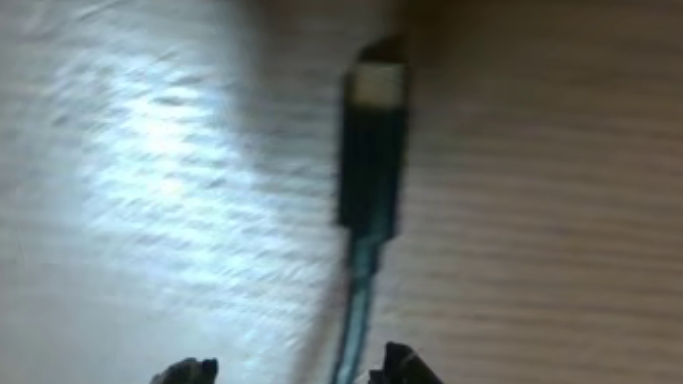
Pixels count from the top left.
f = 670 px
Could you work out the distance between the point at (606, 74) and the point at (563, 54) (centimeters)? Round it.
1 centimeter
How much farther into the scene does the point at (232, 366) lie than the point at (201, 78) (centimeters)? Round it.
3 centimeters
How do the point at (563, 54) and the point at (645, 348) compare, which is closer to the camera?
the point at (563, 54)
please estimate depth for the point at (606, 74)
Give it in centimeters. Round it.
12 centimeters
Using depth, how far is the point at (487, 90) from the point at (645, 348) (centimeters)? Round it.
7 centimeters
How far would I have to move to get from the point at (201, 78) to the point at (80, 164) in a straight line (centimeters)? Round it.
3 centimeters
